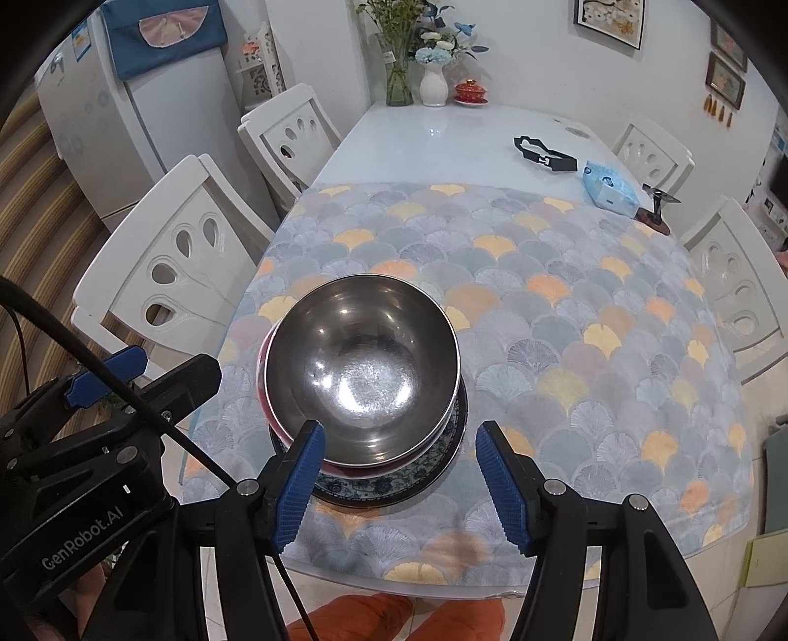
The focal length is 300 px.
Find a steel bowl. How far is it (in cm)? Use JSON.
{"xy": [362, 357], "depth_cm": 19.8}
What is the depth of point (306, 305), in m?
0.191
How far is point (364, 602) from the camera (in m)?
0.468
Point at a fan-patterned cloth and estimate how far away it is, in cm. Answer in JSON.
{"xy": [592, 350], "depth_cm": 28.8}
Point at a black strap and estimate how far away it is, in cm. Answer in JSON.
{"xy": [554, 159], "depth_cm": 47.6}
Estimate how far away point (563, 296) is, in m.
0.326
